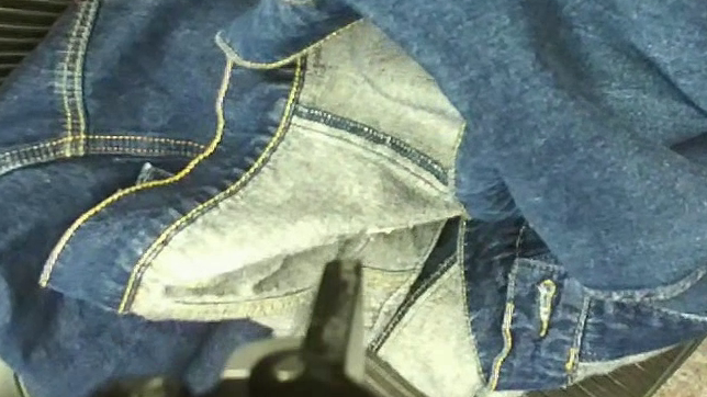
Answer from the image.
Estimate how far from the lens the blue denim jacket at pixel (592, 38) is. approximately 286 mm
Which is more close to camera, the surface at (376, 343) or the surface at (265, 64)? the surface at (265, 64)
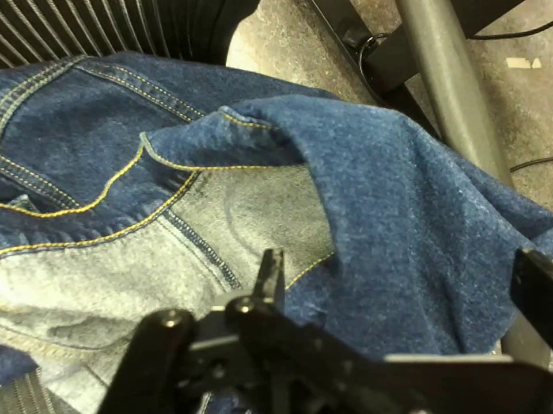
Estimate how far from the lens the grey bar at pixel (446, 75) is. approximately 213 mm
Which is more close to camera, the blue denim jacket at pixel (382, 189) or the surface at (545, 179)? the blue denim jacket at pixel (382, 189)
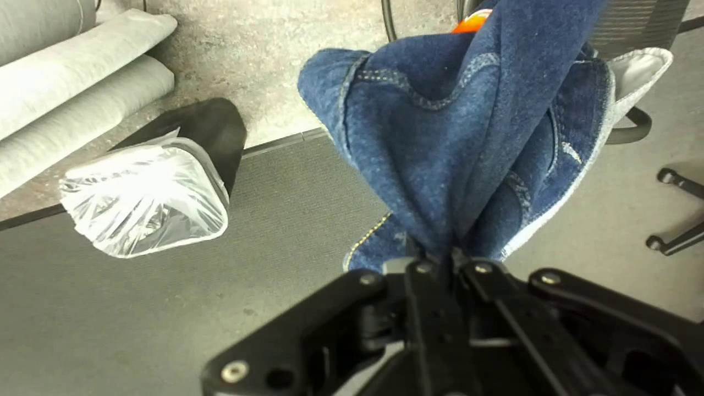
Estimate how far from the lens the jacket at pixel (418, 143) is. approximately 163 mm
Which is more close to camera, the surface at (582, 286) or the surface at (80, 177)? the surface at (582, 286)
